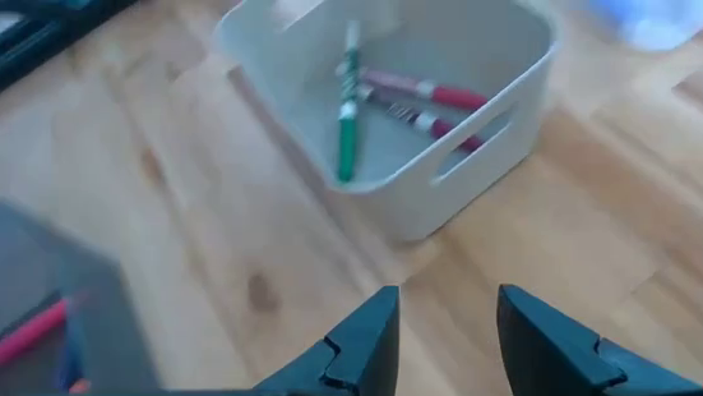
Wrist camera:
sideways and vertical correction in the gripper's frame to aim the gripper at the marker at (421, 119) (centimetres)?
left 0.5 centimetres, up 2.7 centimetres

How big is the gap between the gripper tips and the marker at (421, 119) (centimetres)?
around 20.2 centimetres

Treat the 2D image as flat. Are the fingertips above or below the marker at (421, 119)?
below

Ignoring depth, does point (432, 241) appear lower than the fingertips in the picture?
no

